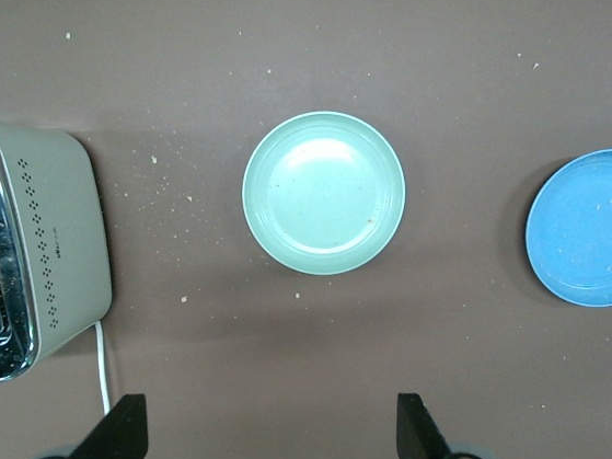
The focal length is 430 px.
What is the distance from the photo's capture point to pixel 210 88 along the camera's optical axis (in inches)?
20.60

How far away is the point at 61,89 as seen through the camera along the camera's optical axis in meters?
0.522

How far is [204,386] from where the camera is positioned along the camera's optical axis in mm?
575

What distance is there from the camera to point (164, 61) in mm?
519

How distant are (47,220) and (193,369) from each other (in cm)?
27.5

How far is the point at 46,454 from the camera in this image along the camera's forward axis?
587 millimetres

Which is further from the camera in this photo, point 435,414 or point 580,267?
point 435,414

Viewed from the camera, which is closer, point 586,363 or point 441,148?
point 441,148

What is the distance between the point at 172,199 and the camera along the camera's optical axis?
21.30 inches

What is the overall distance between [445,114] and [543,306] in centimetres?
28.4

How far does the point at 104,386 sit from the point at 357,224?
1.334ft

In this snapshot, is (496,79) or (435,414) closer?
(496,79)

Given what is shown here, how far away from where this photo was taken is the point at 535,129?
0.531 meters

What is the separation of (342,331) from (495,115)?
336mm

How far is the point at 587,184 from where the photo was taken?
0.533m

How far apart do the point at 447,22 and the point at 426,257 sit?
0.945 ft

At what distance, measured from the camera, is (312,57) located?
52.0cm

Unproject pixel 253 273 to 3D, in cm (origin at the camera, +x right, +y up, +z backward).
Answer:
(-6.9, -5.8, -55.5)

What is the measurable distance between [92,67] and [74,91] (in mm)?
37

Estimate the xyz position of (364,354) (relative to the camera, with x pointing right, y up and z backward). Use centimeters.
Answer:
(7.8, -16.9, -57.0)

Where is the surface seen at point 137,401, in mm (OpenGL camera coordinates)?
(-57, -58, -141)
